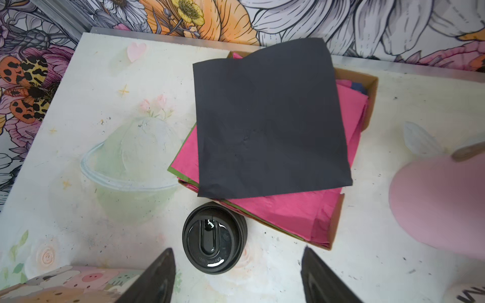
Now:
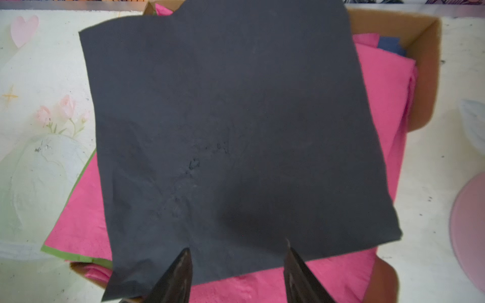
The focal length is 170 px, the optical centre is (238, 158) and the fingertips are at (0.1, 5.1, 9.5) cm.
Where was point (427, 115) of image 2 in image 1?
[367, 122]
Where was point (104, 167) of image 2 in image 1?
[200, 134]
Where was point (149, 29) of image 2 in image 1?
[229, 65]
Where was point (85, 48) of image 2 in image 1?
[195, 72]
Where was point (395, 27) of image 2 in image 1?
[359, 78]
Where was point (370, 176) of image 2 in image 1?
[339, 150]
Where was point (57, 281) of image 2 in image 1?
[147, 205]
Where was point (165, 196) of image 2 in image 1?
[229, 152]
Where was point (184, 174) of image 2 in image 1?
[240, 142]
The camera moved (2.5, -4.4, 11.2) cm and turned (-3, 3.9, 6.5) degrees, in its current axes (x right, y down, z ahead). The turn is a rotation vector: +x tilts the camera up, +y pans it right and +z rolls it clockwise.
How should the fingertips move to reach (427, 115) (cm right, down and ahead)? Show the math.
In image 1: (367, 122)
Lens distortion: small
Without the rotation = (367, 122) rotated by (3, -3.9, -6.5) degrees = (346, 101)
Parallax in x = 346 - 427 = -81 px
Pixels from centre = 346 - 238 = 108 px
Depth = (focal length * move right - pixels from centre * move ahead) / parallax = (170 * 2.5 - 108 * 11.2) / (-81) = (425 - 1209.6) / (-81) = -784.6 / (-81) = 9.7 cm
Right of the camera ≈ 10.8 cm
Down from the camera ≈ -2.3 cm
From the fingertips = (right, down, depth) - fingertips = (10.8, -2.3, 9.7) - (0.1, 5.1, 9.5) = (10.7, -7.4, 0.2) cm
Between the fingers? no
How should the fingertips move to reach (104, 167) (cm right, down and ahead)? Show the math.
In image 1: (200, 134)
Lens distortion: small
Without the rotation = (200, 134) rotated by (3, -3.9, -6.5) degrees = (184, 130)
Parallax in x = 184 - 104 = 80 px
Pixels from centre = 184 - 238 = -54 px
Depth = (focal length * move right - pixels from centre * move ahead) / parallax = (170 * 2.5 - (-54) * 11.2) / 80 = (425 - (-604.8)) / 80 = 1029.8 / 80 = 12.9 cm
Right of the camera = (x - centre x) * depth / focal length = (104 - 238) * 12.9 / 170 = -10.2 cm
Down from the camera = (y - centre y) * depth / focal length = (167 - 158) * 12.9 / 170 = 0.7 cm
From the fingertips = (right, down, depth) - fingertips = (-10.2, 0.7, 12.9) - (0.1, 5.1, 9.5) = (-10.3, -4.4, 3.4) cm
Between the fingers? no
